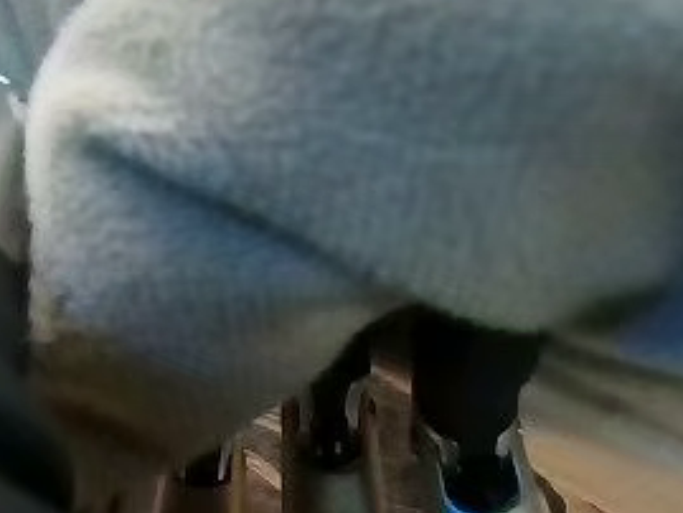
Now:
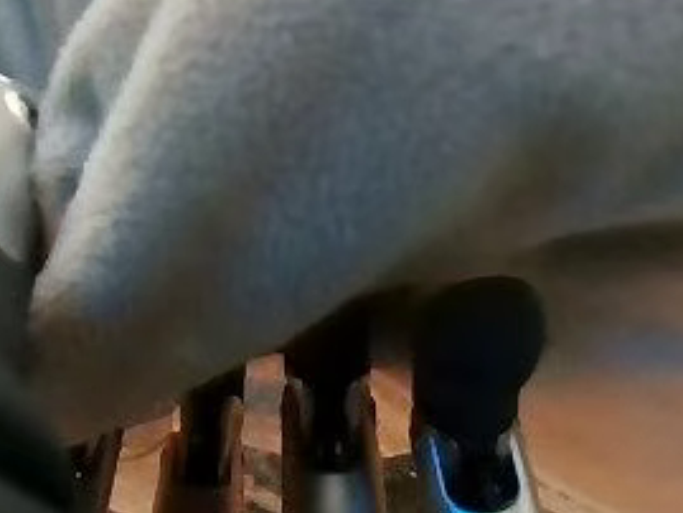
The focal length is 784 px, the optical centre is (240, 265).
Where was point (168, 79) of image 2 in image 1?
moved
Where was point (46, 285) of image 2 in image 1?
moved
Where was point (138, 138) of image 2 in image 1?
moved
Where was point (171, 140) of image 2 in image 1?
moved
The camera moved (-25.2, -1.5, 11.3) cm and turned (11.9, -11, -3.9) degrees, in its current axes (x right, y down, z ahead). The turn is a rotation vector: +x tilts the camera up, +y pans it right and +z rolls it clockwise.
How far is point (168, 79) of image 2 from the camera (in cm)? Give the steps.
Match in image 1: it moved, so can't triangulate
Depth ≈ 7.1 cm
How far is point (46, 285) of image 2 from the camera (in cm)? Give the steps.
Match in image 1: it moved, so can't triangulate
Depth ≈ 7.7 cm
